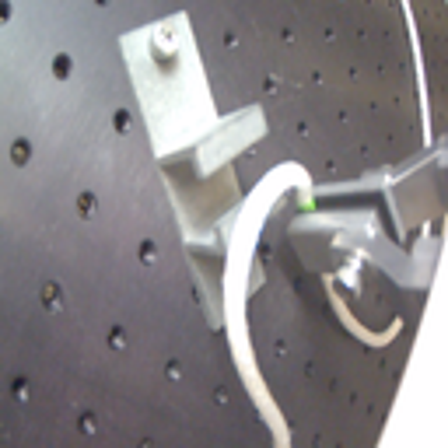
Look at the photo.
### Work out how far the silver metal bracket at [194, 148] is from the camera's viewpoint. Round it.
Roughly 10 centimeters

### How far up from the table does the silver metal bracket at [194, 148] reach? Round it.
Roughly 3 centimeters

